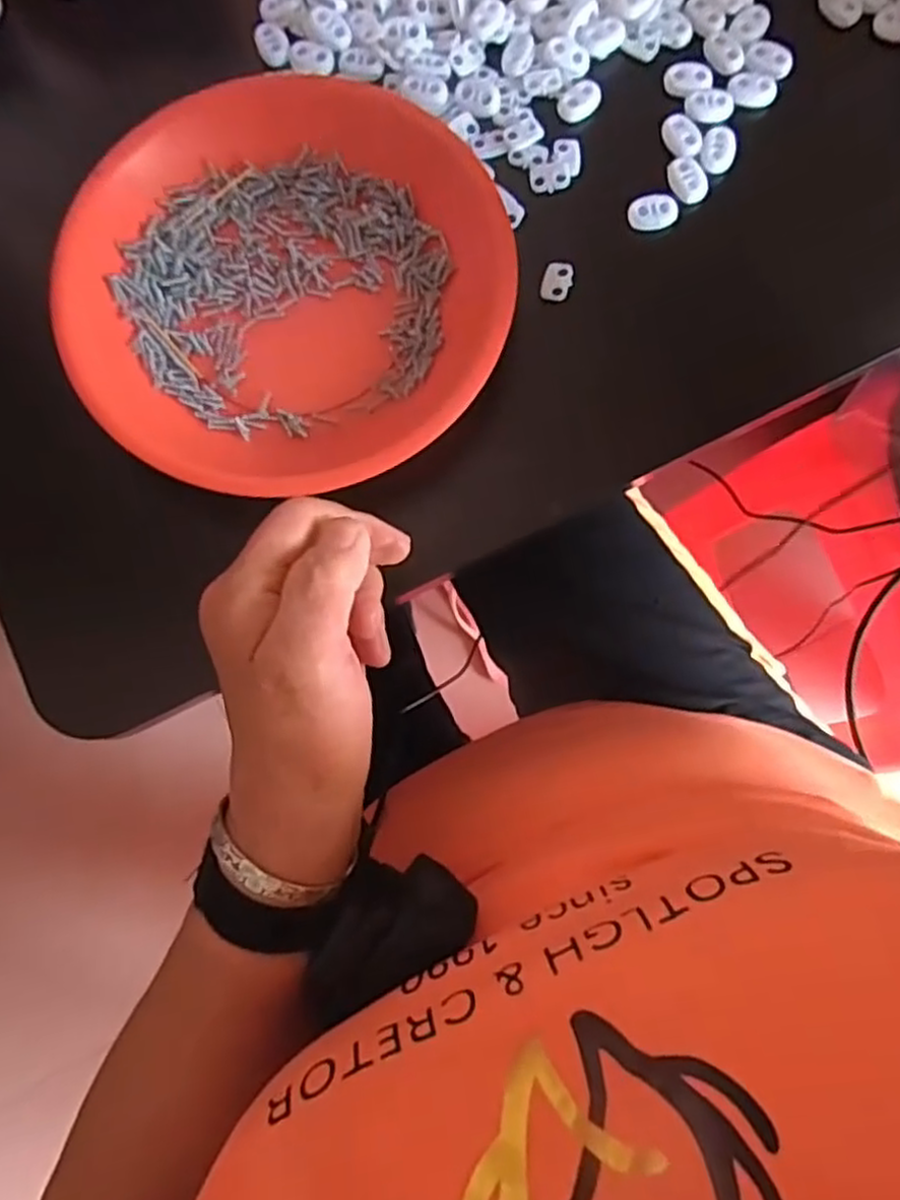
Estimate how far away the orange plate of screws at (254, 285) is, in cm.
32.4
